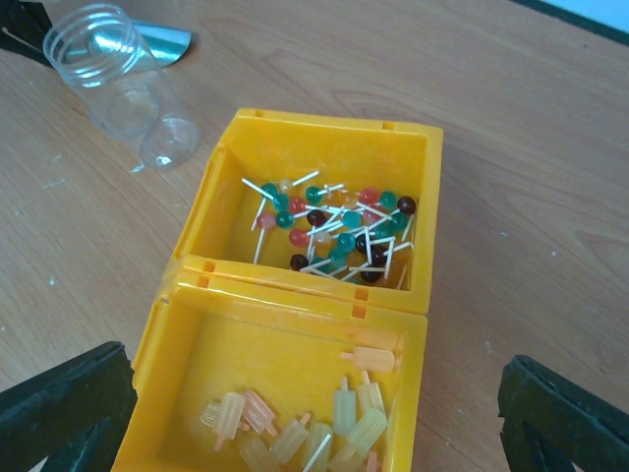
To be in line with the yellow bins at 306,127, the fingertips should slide 1.1 cm left.
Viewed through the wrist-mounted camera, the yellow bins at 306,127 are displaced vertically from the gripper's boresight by 2.5 cm up.
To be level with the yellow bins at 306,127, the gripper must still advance 19.4 cm.
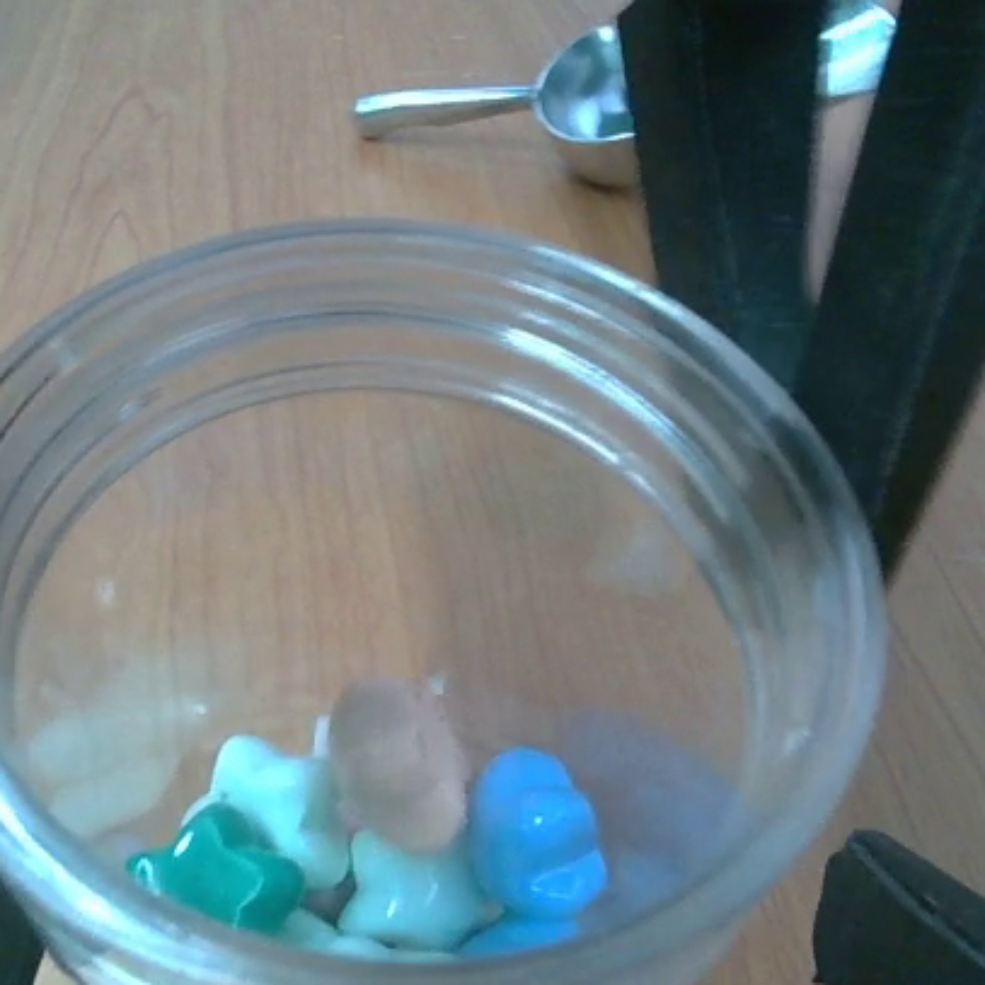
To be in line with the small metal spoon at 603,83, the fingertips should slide 5.8 cm right.
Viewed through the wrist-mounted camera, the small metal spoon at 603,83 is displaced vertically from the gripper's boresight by 7.3 cm up.
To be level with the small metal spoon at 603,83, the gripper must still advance 30.3 cm.
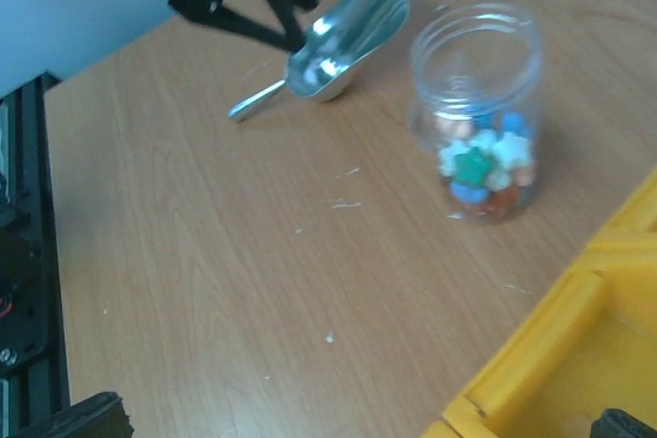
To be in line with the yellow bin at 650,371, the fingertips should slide 15.4 cm right.
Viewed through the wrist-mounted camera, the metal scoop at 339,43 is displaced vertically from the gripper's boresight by 6.3 cm up.
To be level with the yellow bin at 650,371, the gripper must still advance 13.5 cm.
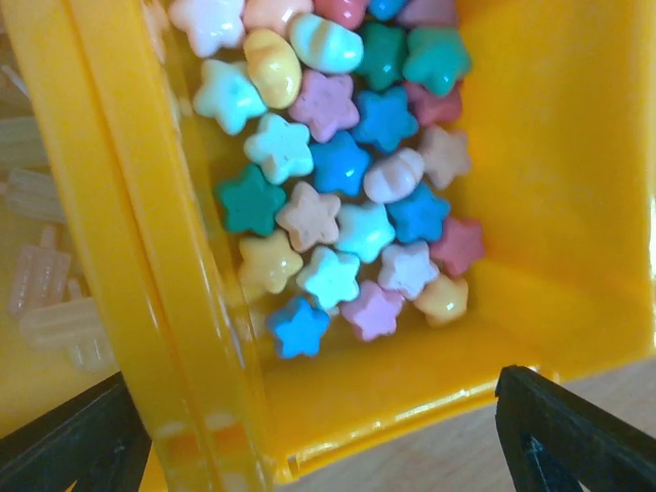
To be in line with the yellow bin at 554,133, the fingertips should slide 6.9 cm right.
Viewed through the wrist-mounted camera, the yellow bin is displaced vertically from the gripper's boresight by 5.2 cm up.
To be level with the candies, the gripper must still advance 6.4 cm.
